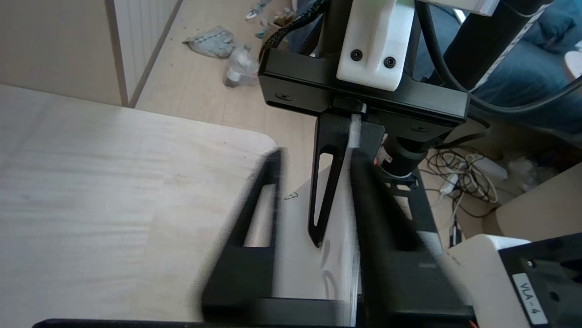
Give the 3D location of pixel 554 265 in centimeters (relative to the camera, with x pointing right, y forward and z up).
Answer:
(23.0, 25.8, -8.8)

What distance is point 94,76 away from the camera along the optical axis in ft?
0.99

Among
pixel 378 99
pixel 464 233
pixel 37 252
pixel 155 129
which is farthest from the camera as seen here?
pixel 464 233

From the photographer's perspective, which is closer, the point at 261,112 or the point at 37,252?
the point at 37,252

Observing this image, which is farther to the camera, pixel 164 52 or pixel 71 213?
pixel 164 52

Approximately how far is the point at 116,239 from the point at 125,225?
15 mm

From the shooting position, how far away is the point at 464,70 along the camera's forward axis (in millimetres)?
391

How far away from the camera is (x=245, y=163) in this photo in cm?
33.7

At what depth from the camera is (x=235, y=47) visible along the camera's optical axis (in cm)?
159.4

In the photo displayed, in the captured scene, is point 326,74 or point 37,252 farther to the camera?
point 37,252

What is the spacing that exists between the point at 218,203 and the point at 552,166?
197.5 centimetres

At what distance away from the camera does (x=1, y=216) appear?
240 millimetres

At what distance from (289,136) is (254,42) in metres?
0.67

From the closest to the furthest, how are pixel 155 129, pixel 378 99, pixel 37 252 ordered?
pixel 378 99
pixel 37 252
pixel 155 129

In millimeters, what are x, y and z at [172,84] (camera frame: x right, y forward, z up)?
(-544, 1337, 373)

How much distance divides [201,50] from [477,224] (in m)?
1.58

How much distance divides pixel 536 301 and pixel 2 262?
424 mm

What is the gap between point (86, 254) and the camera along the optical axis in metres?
0.24

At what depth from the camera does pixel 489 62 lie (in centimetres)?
37.6

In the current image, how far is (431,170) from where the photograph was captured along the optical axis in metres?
1.48

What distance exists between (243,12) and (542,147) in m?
1.87

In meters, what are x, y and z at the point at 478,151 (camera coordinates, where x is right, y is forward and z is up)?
(1.039, 1.641, 0.081)

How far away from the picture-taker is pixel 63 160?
28.0 cm
